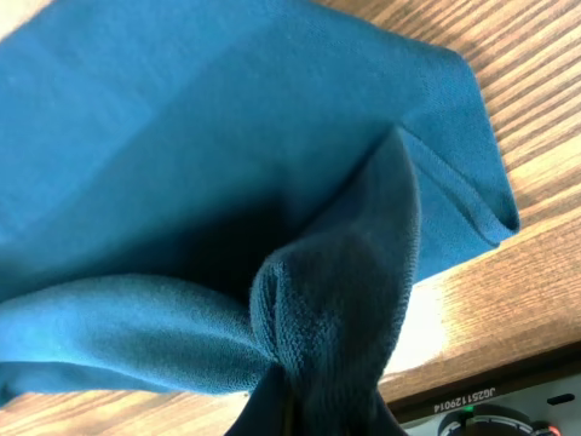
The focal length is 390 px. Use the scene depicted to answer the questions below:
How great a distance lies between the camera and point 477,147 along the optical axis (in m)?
0.197

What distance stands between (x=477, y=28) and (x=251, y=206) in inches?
6.57

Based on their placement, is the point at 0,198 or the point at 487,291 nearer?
the point at 487,291

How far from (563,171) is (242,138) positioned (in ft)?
0.595

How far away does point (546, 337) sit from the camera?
0.237 m

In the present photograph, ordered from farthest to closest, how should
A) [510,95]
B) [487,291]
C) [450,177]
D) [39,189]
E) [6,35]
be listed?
[39,189] > [6,35] > [487,291] > [450,177] > [510,95]

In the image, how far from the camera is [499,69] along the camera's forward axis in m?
0.183

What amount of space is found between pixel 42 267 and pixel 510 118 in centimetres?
38.5

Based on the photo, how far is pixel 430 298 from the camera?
25.3 cm

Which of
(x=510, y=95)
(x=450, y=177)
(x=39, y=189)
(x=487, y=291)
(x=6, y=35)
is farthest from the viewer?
(x=39, y=189)

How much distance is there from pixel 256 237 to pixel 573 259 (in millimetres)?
197

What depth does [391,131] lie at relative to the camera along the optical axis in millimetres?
210

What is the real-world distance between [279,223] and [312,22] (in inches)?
4.91

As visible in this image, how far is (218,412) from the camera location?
0.382m

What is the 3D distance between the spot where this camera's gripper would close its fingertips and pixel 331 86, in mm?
158

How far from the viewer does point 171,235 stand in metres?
0.301

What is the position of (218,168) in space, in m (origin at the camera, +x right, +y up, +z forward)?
(-0.046, 0.032, 0.261)

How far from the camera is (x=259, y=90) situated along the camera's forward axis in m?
0.227

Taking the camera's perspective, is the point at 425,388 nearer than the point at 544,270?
No

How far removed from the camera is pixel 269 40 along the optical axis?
21.1cm

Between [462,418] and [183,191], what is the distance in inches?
9.42

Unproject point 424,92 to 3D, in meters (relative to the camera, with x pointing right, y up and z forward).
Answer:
(0.068, 0.064, 0.194)

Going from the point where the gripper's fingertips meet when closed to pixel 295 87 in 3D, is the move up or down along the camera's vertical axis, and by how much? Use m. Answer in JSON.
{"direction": "up", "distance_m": 0.107}

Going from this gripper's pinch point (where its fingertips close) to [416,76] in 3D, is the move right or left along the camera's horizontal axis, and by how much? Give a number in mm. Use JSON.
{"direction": "right", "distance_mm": 56}

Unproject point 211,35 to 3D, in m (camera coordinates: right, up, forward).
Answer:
(-0.044, 0.101, 0.221)

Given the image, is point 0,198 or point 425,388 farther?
point 0,198

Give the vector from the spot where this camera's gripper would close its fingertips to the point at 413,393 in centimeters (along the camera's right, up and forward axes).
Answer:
(8.7, -9.9, 19.8)
